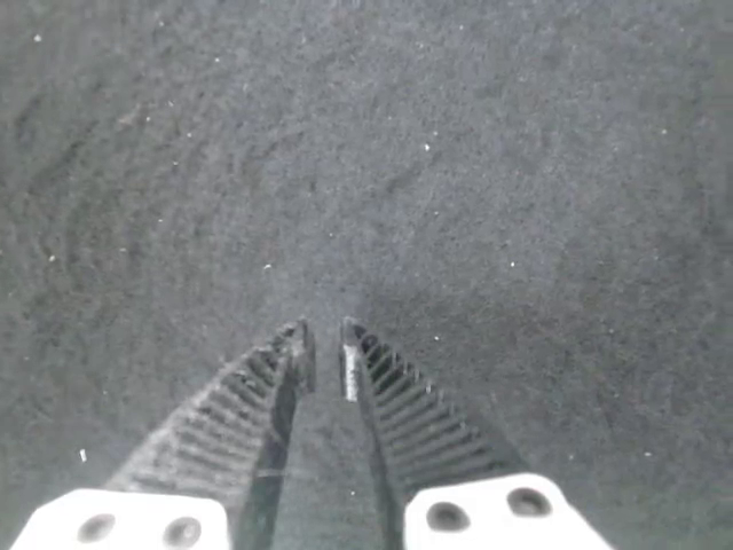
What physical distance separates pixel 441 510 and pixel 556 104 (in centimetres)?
9.8

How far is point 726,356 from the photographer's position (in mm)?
133

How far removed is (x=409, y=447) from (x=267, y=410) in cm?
2.7

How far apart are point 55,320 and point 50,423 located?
31mm

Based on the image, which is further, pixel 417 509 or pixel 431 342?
pixel 431 342

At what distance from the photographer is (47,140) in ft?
0.454

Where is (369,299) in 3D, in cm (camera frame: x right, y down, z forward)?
(0.3, 0.9, 13.8)

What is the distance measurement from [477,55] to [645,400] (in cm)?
9.8

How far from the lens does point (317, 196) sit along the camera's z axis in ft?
0.443

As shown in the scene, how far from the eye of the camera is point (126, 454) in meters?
0.150

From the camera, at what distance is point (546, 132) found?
0.129 m

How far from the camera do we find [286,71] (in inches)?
5.16

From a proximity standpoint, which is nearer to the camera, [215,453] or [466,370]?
[215,453]

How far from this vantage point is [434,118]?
13.0 cm

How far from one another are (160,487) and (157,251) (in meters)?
0.075

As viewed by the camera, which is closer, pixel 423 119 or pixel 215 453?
pixel 215 453

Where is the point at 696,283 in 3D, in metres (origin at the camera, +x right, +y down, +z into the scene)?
(0.085, 0.004, 0.131)

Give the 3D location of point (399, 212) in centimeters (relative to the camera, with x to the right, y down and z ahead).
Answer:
(1.0, -1.4, 13.4)

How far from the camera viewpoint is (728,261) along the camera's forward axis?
0.426 feet

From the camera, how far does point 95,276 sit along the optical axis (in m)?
0.143

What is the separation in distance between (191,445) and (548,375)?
0.092 meters
